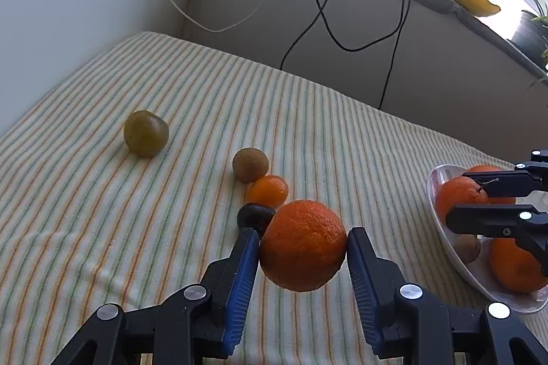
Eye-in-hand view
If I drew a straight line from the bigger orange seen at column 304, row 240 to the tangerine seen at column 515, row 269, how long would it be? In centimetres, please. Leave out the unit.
20.0
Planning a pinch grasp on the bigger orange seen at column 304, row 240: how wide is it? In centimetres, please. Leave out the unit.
3.1
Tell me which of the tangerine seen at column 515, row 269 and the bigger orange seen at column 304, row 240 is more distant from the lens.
tangerine
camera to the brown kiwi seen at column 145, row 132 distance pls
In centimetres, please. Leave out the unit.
18.4
